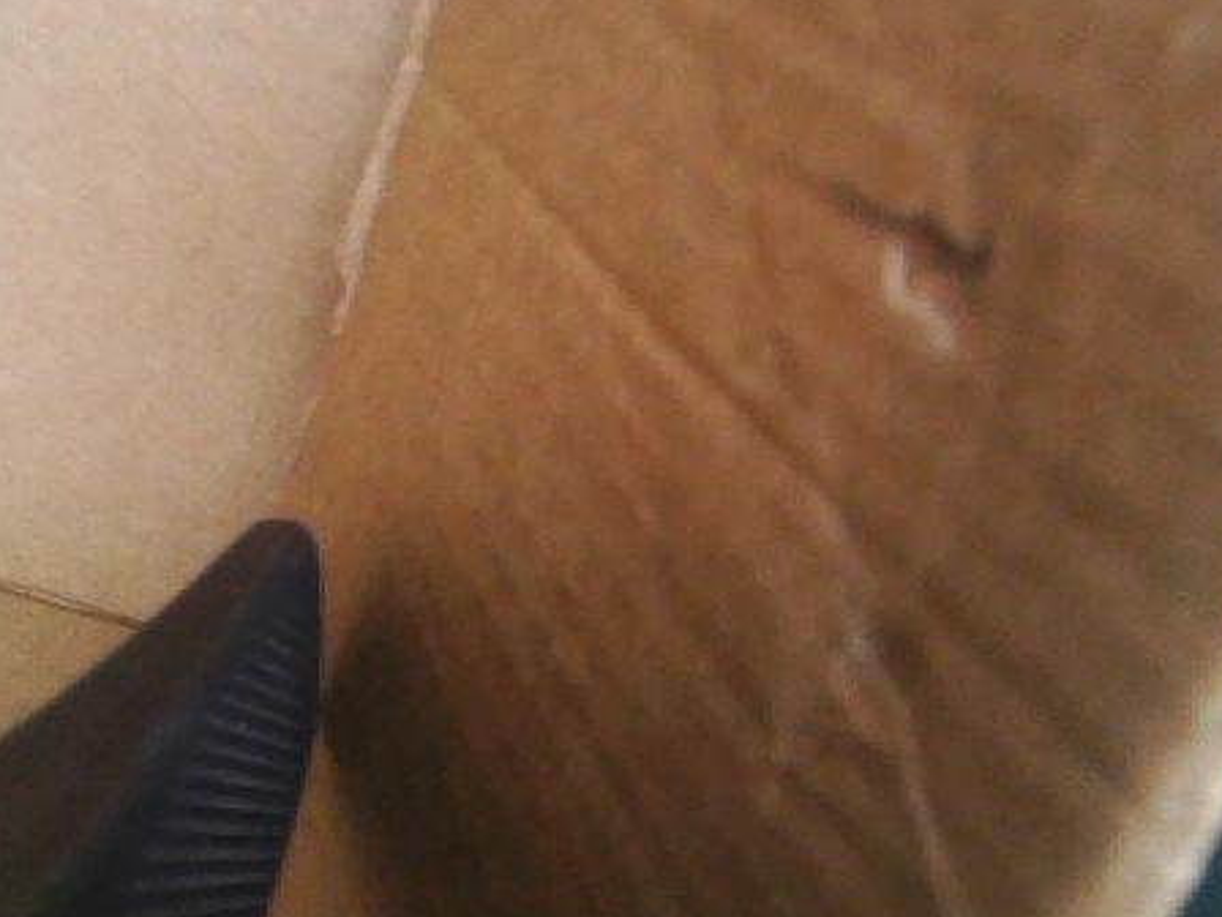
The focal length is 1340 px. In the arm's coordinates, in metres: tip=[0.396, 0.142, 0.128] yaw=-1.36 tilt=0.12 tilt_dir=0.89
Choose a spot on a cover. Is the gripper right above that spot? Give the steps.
Cover: pixel (776, 222)
Spot straight below the gripper: (568, 621)
Offset right in the image ~ 0.013 m
Offset up in the image ~ 0.045 m
Image right, in the arm's axes = (cos(yaw), sin(yaw)) = (cos(-1.36), sin(-1.36)) = (0.209, -0.978)
Image up, in the arm's axes = (-sin(yaw), cos(yaw)) = (0.978, 0.209)
Move = offset right * image right + offset up * image up = 0.013 * (0.209, -0.978) + 0.045 * (0.978, 0.209) = (0.047, -0.003) m
Goal = tip + move = (0.396, 0.142) + (0.047, -0.003) = (0.443, 0.139) m
Length of the move = sqrt(0.047**2 + (-0.003)**2) = 0.047 m
Lined up (within 0.02 m)? 0.047 >= 0.02, so no
